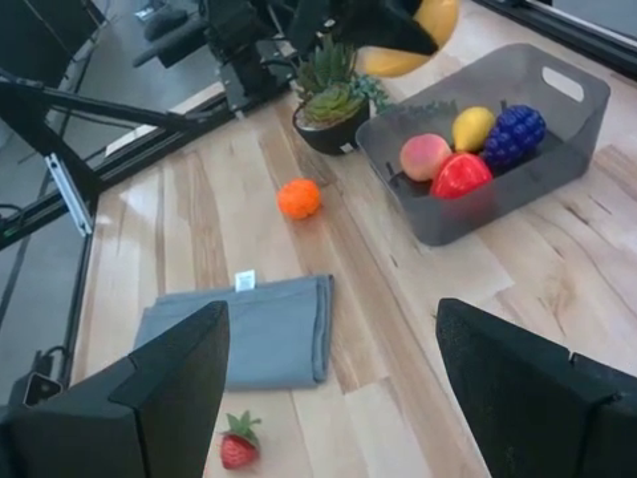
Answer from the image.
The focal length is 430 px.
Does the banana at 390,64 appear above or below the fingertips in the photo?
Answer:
In the photo, the banana at 390,64 is above the fingertips.
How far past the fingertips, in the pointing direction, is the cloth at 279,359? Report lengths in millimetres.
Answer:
I'd say 243 millimetres.
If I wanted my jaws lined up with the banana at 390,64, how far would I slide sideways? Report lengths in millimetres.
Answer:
That's 72 millimetres to the right.
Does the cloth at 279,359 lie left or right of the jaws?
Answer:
The answer is left.
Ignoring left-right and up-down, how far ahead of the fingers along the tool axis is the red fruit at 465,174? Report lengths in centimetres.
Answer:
It's 29.8 centimetres.
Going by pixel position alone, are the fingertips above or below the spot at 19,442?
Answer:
The fingertips appear above the spot at 19,442 in the photo.
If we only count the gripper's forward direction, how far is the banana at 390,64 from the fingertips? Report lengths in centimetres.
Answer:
Around 30.5 centimetres forward.
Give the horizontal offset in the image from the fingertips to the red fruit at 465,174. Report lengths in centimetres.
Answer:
14.6 centimetres to the right, roughly.
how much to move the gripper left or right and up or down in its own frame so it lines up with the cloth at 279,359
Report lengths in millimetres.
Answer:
You'd move 25 millimetres to the left and 189 millimetres down.
